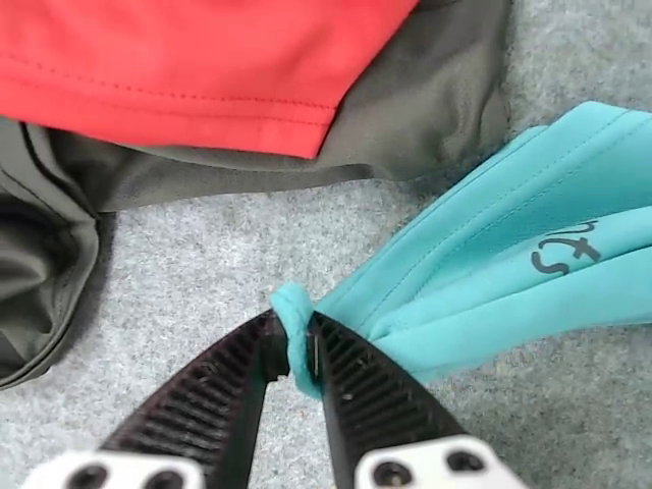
Query: The dark olive shirt at (406, 122) is how far from the red shirt at (183, 51)?
Options: 10 millimeters | 20 millimeters | 72 millimeters | 37 millimeters
Result: 72 millimeters
Query: The point at (111, 192) is how far from the point at (70, 264)?
Options: 38 millimeters | 10 millimeters | 20 millimeters
Result: 38 millimeters
Query: The point at (439, 275) is how far from the point at (71, 387)?
Options: 350 millimeters | 44 millimeters | 88 millimeters | 176 millimeters
Result: 176 millimeters
